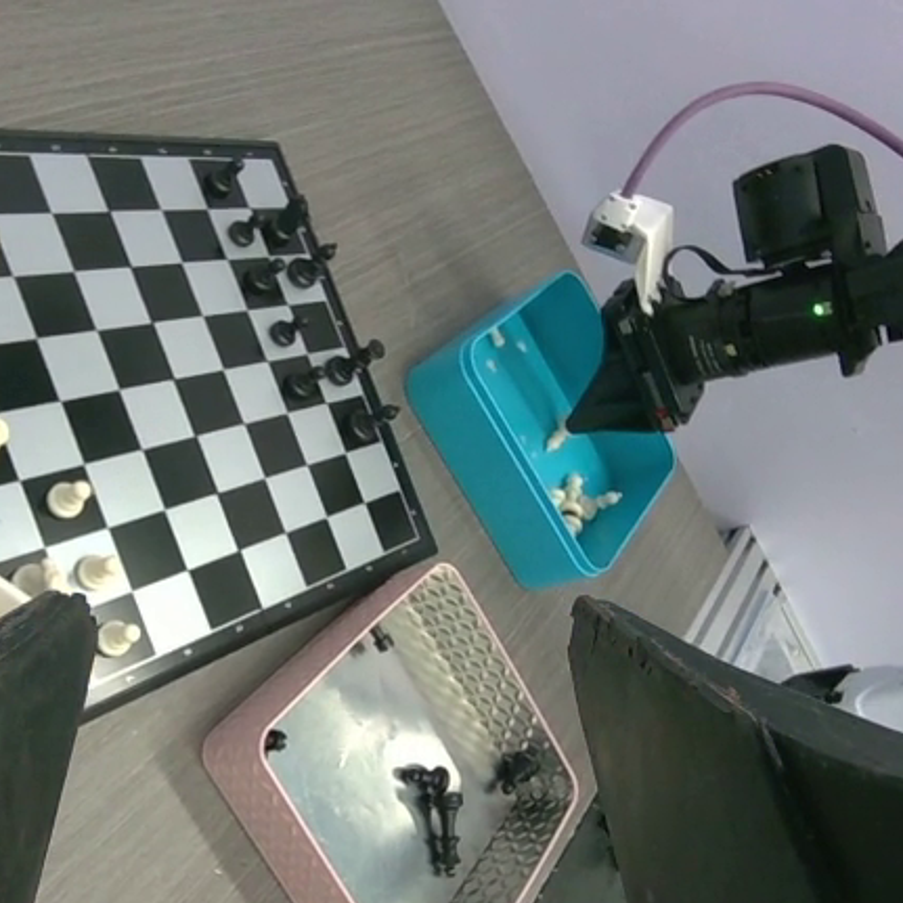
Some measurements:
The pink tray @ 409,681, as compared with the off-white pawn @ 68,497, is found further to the right in the image.
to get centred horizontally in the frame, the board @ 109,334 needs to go right.
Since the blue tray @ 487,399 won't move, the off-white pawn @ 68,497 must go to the right in the image to meet it.
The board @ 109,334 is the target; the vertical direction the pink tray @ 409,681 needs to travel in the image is up.
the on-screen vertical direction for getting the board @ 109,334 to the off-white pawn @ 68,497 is down
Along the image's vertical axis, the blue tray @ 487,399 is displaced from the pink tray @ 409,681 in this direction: up.
